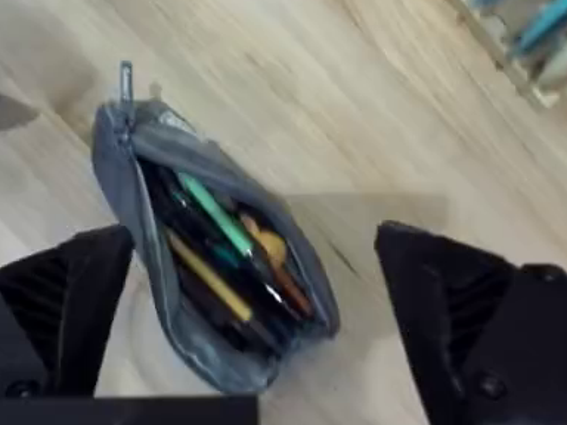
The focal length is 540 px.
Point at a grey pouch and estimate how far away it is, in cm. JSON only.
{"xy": [141, 132], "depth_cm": 34.9}
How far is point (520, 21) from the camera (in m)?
0.41
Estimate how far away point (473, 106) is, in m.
0.44
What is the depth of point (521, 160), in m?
0.44
